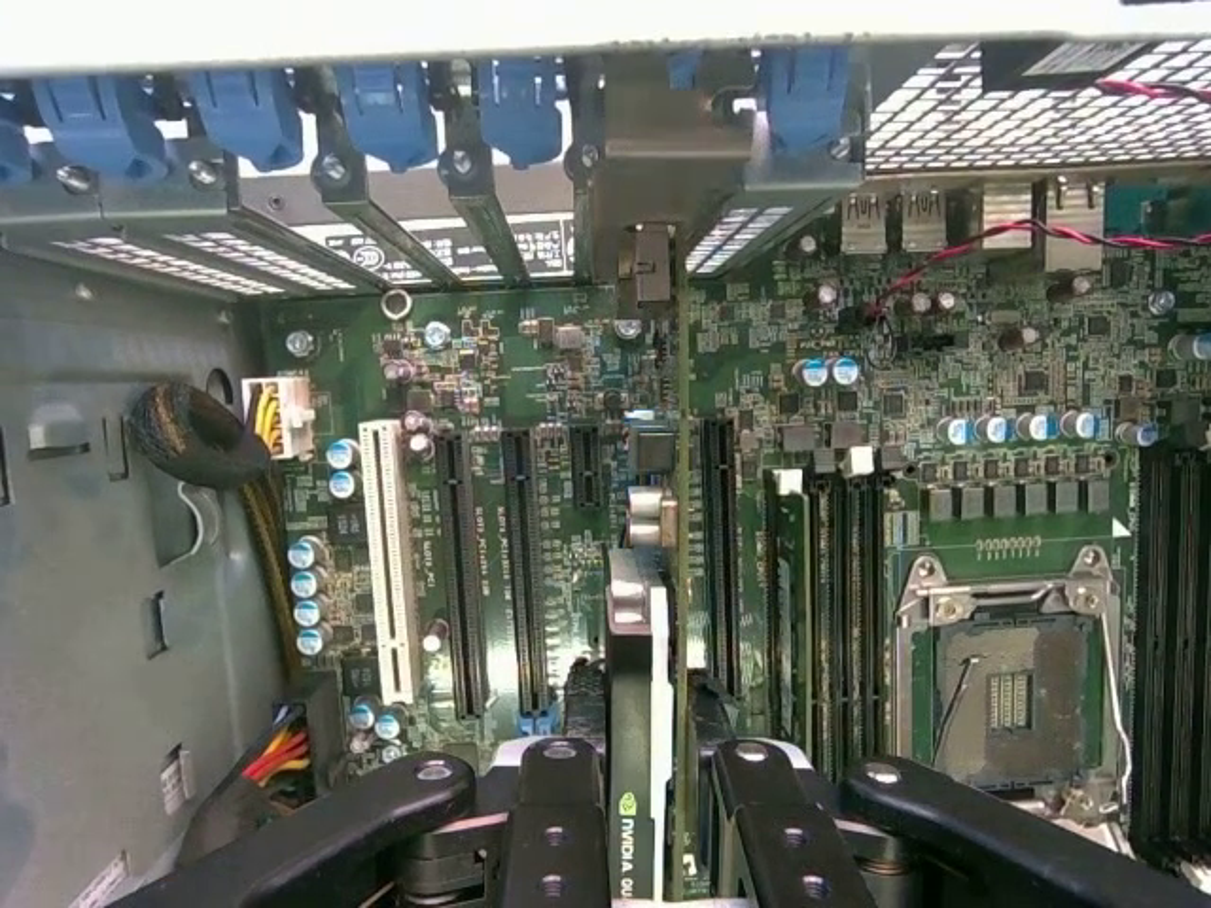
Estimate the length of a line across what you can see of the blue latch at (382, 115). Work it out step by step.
Actual size ~ 1.2 cm
Edge pixels: (347, 123), (431, 106)
Size in pixels = sqrt((431 - 347)**2 + (123 - 106)**2) = 86 px
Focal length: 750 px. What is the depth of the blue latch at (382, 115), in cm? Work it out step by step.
Distance from the camera = focal length * actual size / size in pixels = 750 * 1.2 / 86 = 10.5 cm
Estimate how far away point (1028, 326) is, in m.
0.231
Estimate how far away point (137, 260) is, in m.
0.151
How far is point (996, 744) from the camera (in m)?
0.246
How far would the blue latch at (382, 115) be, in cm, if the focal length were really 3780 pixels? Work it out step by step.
Distance from the camera = focal length * actual size / size in pixels = 3780 * 1.2 / 86 = 52.7 cm
